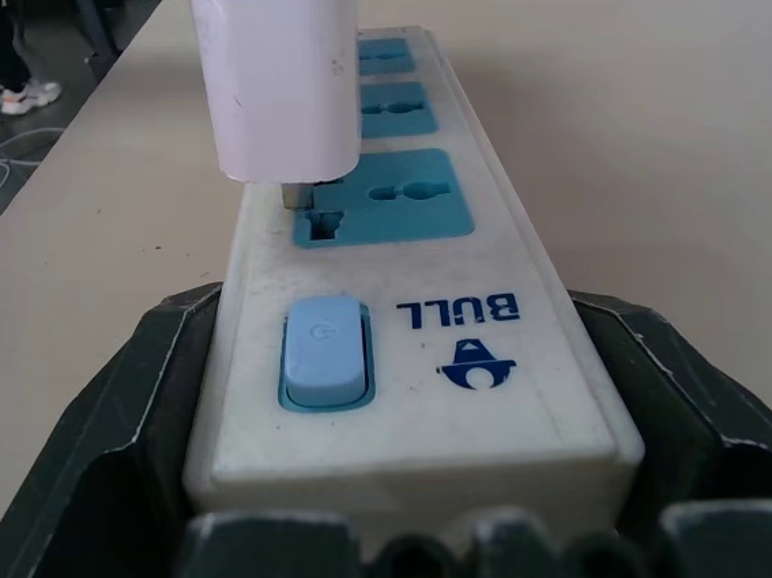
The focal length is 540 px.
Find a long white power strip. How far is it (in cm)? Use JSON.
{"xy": [463, 431], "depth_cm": 6.4}
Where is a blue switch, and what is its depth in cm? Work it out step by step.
Pixel: (323, 377)
Edges: (283, 352), (365, 352)
Apparent size = 365 - 283 = 82 px
Actual size ≈ 1.1 cm
Depth = focal length × actual size / apparent size = 540 × 1.1 / 82 = 7.2 cm
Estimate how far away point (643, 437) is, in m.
0.07
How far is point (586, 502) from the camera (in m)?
0.07
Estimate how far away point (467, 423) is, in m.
0.07
